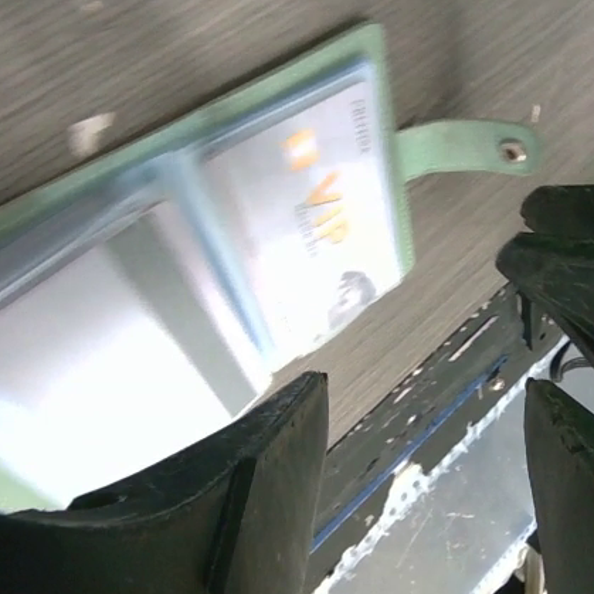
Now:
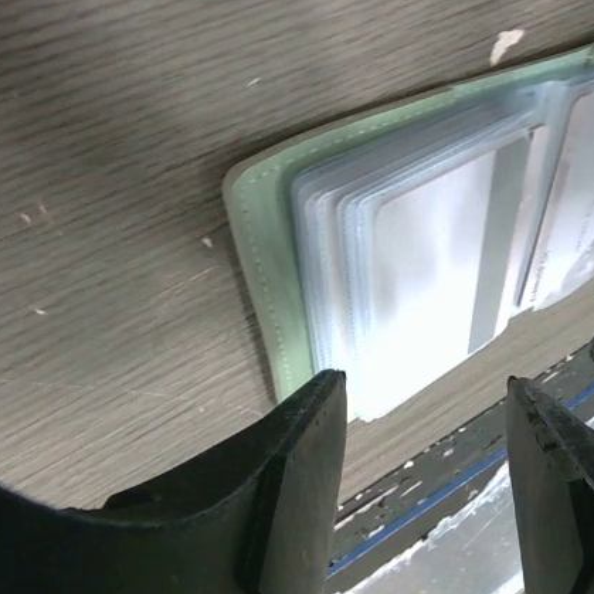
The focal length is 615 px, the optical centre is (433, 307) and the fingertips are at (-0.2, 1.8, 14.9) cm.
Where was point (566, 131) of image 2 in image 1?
[209, 194]
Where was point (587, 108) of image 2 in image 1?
[226, 167]
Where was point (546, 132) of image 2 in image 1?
[174, 205]
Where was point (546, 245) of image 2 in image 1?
[270, 298]
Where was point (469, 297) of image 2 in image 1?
[189, 372]
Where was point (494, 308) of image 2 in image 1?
[235, 373]
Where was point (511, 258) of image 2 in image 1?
[220, 325]
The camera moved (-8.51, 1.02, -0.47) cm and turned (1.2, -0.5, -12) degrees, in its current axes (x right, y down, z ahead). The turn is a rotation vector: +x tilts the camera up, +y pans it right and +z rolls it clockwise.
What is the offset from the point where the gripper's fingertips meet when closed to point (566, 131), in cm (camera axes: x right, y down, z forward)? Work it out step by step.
In image 1: (209, 194)
Lens distortion: small
With the camera's turn undone = (209, 194) rotated by (-1.2, 0.5, 12) degrees = (243, 164)
Disparity in x = 243 - 566 = -323 px
Pixels from centre = 243 - 433 = -190 px
Depth = (focal length · move right - pixels from centre · move ahead) / disparity = (615 · (-8.51) - (-190) · (-0.47)) / (-323) = (-5233.65 - 89.3) / (-323) = -5322.95 / (-323) = 16.5 cm
Right of the camera = (x - centre x) · depth / focal length = (566 - 433) · 16.5 / 615 = 3.6 cm
Down from the camera = (y - centre y) · depth / focal length = (131 - 307) · 16.5 / 615 = -4.7 cm
Offset = (right, down, depth) - fingertips = (3.6, -4.7, 16.5) - (-0.2, 1.8, 14.9) = (3.8, -6.5, 1.6) cm
If I closed now, would that point be between the fingertips? no
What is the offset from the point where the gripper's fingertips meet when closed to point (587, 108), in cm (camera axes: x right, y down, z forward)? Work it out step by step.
In image 1: (226, 167)
Lens distortion: small
With the camera's turn undone = (226, 167) rotated by (-1.2, 0.5, 12) degrees = (265, 142)
Disparity in x = 265 - 587 = -322 px
Pixels from centre = 265 - 433 = -168 px
Depth = (focal length · move right - pixels from centre · move ahead) / disparity = (615 · (-8.51) - (-168) · (-0.47)) / (-322) = (-5233.65 - 78.96) / (-322) = -5312.61 / (-322) = 16.5 cm
Right of the camera = (x - centre x) · depth / focal length = (587 - 433) · 16.5 / 615 = 4.1 cm
Down from the camera = (y - centre y) · depth / focal length = (108 - 307) · 16.5 / 615 = -5.3 cm
Offset = (right, down, depth) - fingertips = (4.1, -5.3, 16.5) - (-0.2, 1.8, 14.9) = (4.3, -7.1, 1.6) cm
If I closed now, would that point be between the fingertips? no
